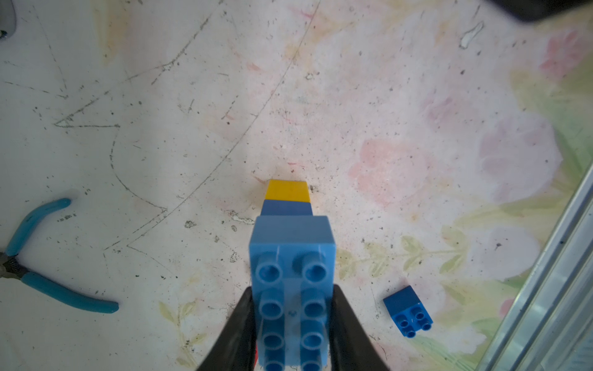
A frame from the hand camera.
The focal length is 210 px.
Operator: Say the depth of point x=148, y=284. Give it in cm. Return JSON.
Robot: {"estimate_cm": 21.0}
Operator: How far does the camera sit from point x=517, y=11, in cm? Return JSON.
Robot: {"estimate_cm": 14.1}
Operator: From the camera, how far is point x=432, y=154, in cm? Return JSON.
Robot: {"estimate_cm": 17.1}
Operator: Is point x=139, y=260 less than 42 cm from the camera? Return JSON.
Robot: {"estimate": true}
